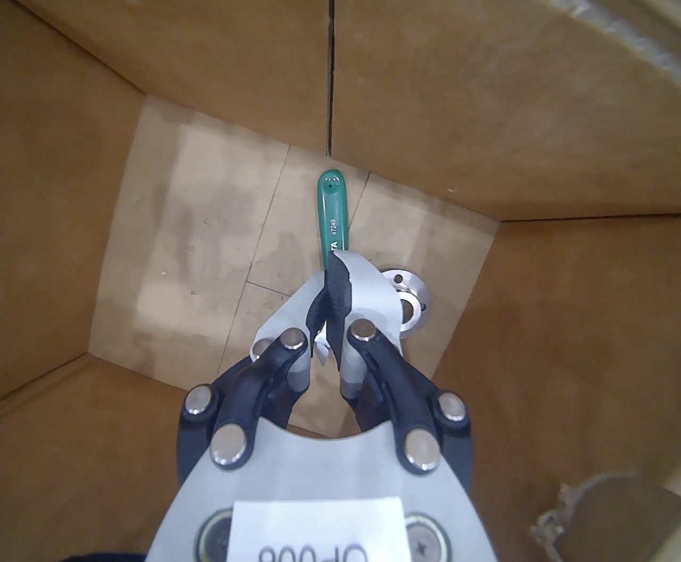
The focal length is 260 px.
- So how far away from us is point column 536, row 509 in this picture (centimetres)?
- I'd say 9 centimetres.
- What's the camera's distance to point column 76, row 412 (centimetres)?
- About 16 centimetres.
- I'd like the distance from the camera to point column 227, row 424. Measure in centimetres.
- 6 centimetres from the camera.
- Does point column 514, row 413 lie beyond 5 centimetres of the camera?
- yes
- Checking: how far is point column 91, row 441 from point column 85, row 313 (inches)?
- Just about 4 inches.
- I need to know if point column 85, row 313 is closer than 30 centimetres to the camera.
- yes
